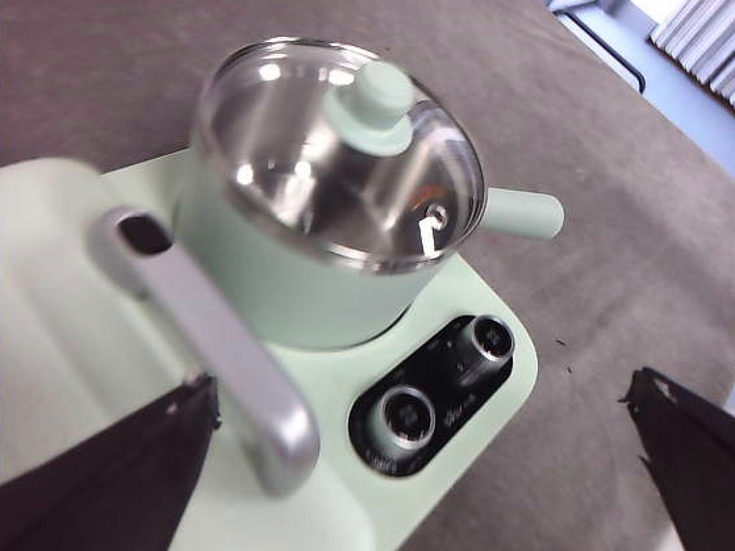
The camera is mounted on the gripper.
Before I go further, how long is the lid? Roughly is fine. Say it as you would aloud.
fifteen centimetres
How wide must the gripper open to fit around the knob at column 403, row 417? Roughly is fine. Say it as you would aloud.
four centimetres
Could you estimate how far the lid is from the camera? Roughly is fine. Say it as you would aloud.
thirty centimetres
